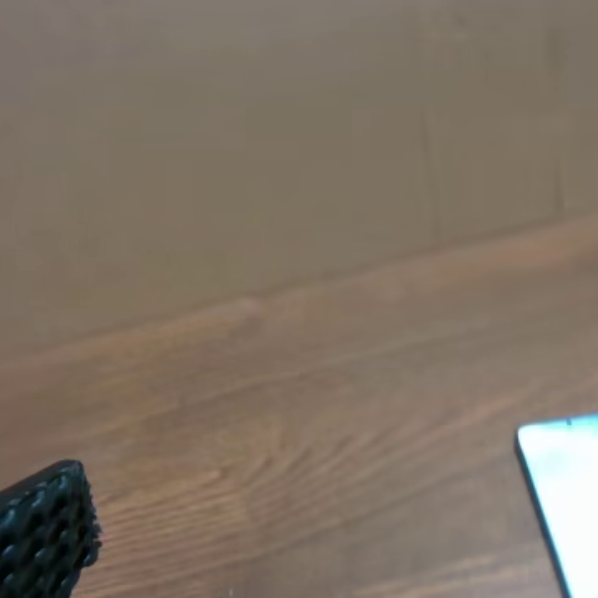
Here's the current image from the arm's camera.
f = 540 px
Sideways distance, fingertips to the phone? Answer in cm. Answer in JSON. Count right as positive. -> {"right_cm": 14.8}
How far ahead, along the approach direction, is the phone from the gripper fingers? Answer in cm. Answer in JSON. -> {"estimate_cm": 19.0}
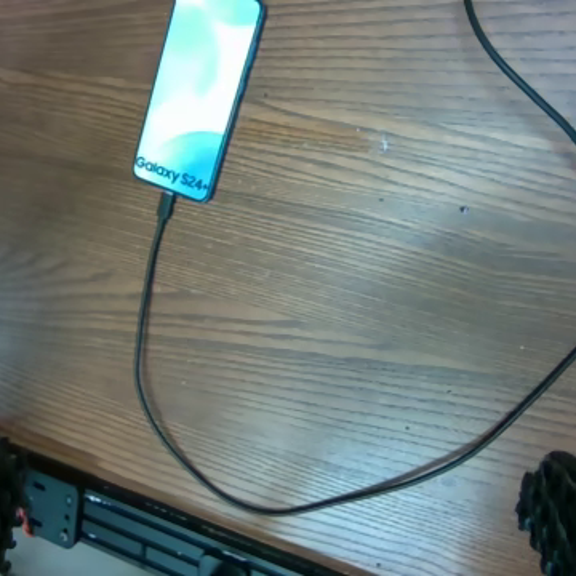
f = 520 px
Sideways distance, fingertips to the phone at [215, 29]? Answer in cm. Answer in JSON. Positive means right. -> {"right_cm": -5.7}
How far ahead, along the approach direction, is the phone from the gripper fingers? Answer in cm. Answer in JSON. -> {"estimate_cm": 37.0}
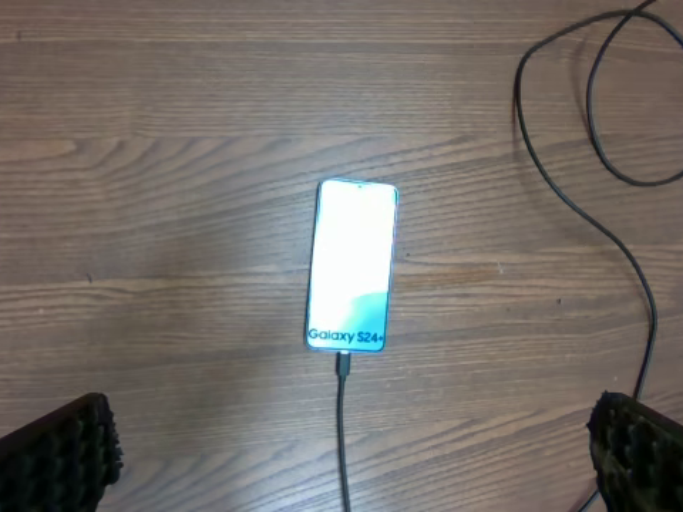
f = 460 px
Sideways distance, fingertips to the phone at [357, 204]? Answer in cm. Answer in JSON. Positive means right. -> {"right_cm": 1.8}
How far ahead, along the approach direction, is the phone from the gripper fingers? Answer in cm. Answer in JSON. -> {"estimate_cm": 34.2}
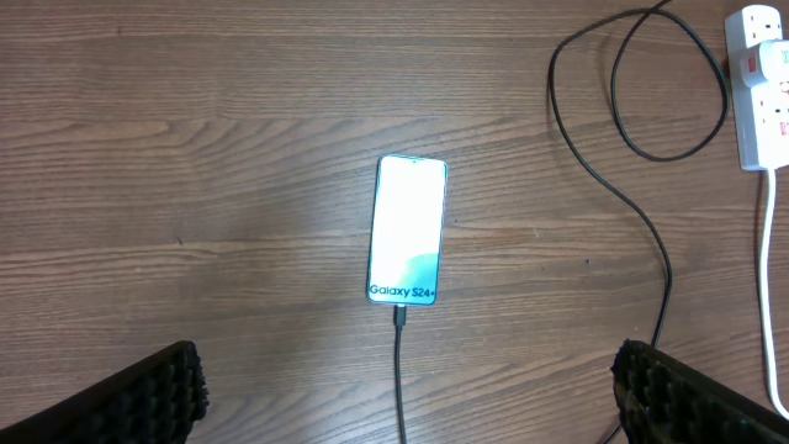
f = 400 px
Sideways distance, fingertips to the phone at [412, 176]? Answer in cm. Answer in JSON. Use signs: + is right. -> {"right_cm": 1.8}
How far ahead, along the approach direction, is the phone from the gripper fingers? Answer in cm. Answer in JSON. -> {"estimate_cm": 34.2}
